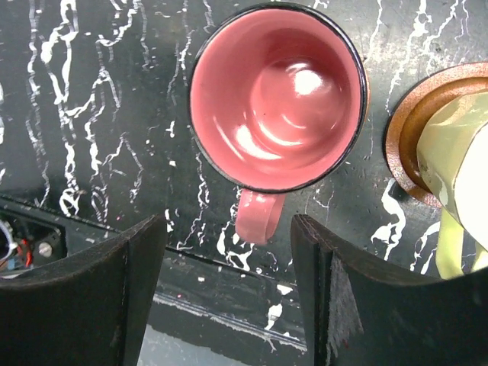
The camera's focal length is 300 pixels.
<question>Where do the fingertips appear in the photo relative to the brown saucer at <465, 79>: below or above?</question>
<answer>Below.</answer>
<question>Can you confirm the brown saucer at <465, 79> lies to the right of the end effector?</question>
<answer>Yes.</answer>
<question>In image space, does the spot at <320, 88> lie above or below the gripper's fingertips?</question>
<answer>Above.</answer>
